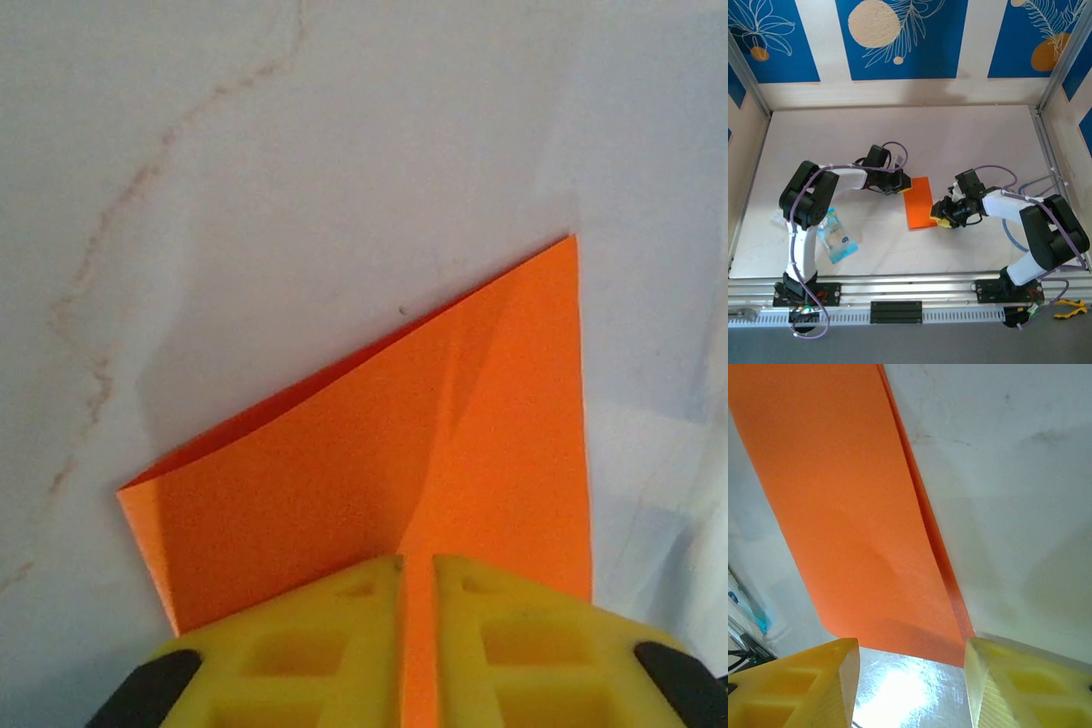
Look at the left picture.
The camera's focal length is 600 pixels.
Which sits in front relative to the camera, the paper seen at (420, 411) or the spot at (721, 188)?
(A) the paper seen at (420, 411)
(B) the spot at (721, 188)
(A)
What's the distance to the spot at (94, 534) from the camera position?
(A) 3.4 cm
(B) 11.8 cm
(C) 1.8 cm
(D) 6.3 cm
(D)
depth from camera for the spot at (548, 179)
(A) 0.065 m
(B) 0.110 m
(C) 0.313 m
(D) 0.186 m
(B)
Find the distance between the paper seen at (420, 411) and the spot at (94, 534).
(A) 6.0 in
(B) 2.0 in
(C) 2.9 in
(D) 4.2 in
(B)
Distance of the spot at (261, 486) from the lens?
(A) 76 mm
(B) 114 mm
(A)
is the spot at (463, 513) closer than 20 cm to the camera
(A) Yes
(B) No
(A)
